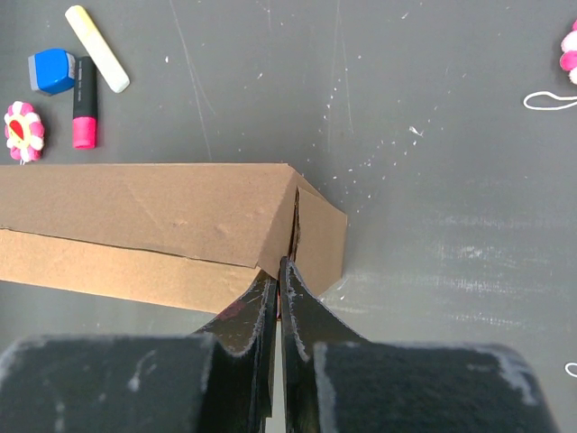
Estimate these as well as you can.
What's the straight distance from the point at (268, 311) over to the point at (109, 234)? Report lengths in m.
Estimated: 0.114 meters.
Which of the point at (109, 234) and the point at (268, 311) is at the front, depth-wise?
the point at (268, 311)
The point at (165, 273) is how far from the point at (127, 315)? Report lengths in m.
Best guess: 0.276 meters.
